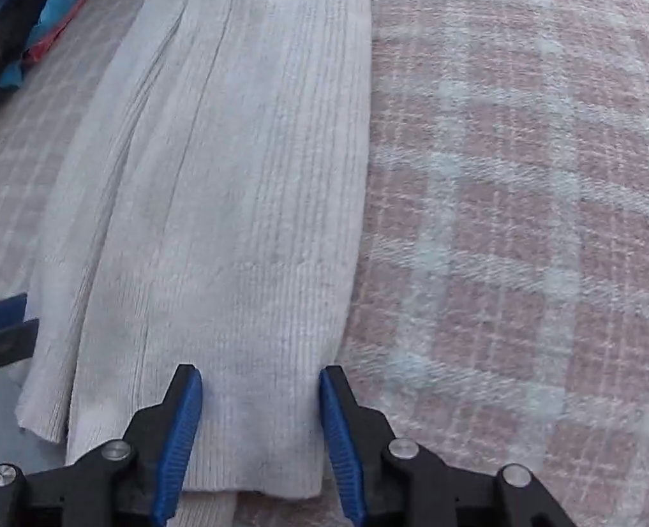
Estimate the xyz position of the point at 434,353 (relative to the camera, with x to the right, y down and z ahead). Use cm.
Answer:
(3.6, 2.8, 12.1)

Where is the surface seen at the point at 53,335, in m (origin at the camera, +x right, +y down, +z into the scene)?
(-0.133, 0.036, 0.160)

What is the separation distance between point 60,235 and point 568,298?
236mm

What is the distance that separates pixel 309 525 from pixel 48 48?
54.8 centimetres

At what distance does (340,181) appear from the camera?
0.145 meters

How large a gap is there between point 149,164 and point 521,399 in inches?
7.20

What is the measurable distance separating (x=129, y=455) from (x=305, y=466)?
0.065m

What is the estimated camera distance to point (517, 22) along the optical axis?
15.5 centimetres

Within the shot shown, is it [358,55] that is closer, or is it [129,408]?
[129,408]

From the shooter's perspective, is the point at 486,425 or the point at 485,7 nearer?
the point at 486,425

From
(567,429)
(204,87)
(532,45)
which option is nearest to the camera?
(567,429)

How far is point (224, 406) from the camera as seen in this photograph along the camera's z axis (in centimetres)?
12.5

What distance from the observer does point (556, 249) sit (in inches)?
4.71

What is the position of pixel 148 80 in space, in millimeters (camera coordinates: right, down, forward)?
(-100, -111, 199)

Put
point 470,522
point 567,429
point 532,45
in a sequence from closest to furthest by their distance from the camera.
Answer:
1. point 470,522
2. point 567,429
3. point 532,45

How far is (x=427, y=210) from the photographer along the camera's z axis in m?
0.138

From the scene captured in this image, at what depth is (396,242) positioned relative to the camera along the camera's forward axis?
138 mm

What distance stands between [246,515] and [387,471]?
0.078m

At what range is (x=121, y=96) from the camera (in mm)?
203

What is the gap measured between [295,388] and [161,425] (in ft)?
0.160

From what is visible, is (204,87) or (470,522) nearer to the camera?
(470,522)

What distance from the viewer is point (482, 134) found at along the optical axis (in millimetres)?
141

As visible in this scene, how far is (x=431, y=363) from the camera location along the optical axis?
0.121 metres
